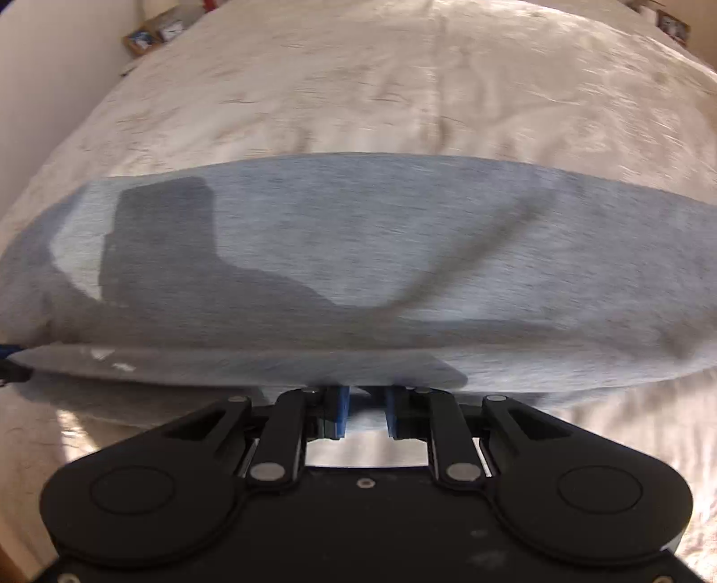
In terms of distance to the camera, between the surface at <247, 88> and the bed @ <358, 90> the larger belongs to the surface at <247, 88>.
